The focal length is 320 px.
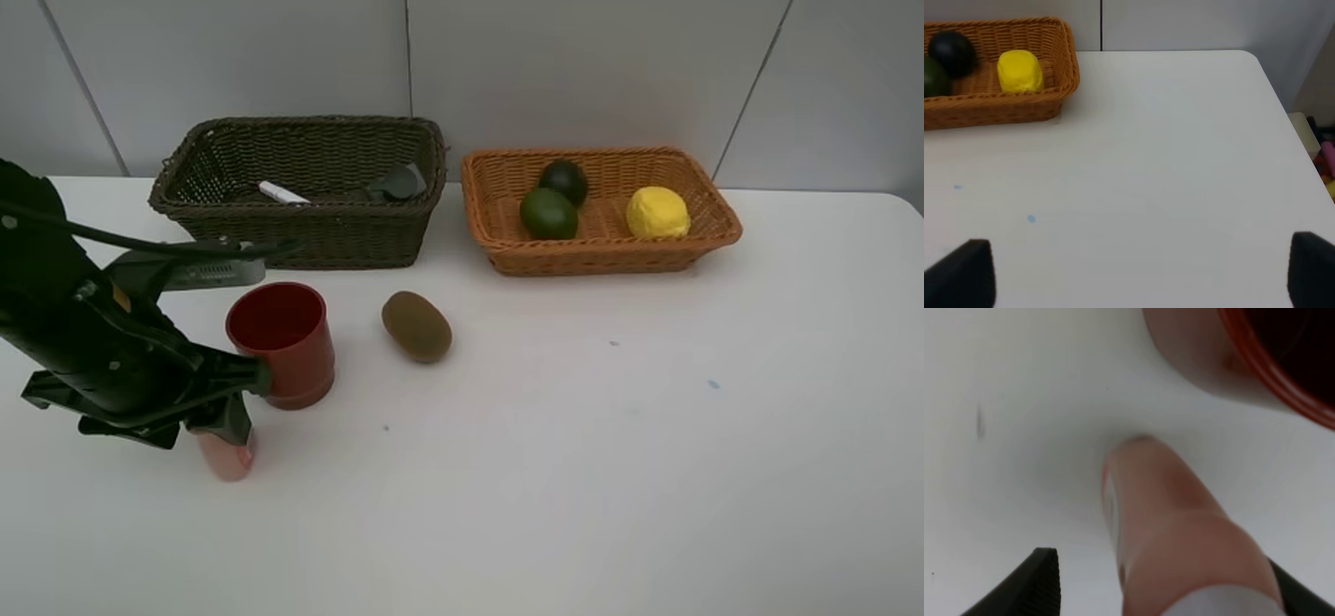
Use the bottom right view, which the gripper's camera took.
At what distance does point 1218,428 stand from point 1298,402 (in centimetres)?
7.1

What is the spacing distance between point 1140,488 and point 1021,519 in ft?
0.193

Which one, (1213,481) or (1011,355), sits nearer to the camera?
(1011,355)

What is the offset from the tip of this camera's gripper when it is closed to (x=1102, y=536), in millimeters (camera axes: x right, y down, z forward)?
(-18, 2, 37)

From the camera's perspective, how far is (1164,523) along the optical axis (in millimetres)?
84

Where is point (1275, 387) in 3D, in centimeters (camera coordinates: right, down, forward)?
(2.9, -1.2, 6.3)

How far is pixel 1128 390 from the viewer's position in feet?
0.411

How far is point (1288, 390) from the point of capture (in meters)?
0.062

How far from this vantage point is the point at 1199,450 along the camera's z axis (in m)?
0.136

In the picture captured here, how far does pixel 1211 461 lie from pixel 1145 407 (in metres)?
0.038

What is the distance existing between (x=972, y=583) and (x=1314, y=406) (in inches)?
5.55

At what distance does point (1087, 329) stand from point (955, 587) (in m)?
0.119

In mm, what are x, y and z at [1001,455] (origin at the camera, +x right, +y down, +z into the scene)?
(-49, 3, 125)

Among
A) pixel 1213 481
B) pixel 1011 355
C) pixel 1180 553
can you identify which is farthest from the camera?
pixel 1213 481

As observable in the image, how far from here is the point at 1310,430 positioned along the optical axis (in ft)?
0.461

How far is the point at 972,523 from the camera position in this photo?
12.9 centimetres

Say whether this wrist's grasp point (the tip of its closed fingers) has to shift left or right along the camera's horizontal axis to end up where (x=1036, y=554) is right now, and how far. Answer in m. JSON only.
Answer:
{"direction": "left", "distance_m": 0.033}

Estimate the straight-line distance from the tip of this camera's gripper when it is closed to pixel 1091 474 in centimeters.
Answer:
4.5

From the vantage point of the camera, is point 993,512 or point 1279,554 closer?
point 993,512

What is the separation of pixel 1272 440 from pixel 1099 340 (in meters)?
0.085

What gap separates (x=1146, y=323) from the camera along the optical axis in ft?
0.392

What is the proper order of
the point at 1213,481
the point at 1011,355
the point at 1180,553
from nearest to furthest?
the point at 1180,553 → the point at 1011,355 → the point at 1213,481

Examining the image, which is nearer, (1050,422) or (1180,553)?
(1180,553)

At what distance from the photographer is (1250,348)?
0.197 feet

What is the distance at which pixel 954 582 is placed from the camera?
0.134 meters

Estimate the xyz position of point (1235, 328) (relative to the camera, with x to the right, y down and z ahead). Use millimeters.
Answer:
(20, -22, 59)

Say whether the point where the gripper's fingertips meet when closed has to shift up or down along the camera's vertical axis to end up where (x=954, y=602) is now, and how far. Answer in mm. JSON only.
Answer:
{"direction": "down", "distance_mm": 29}
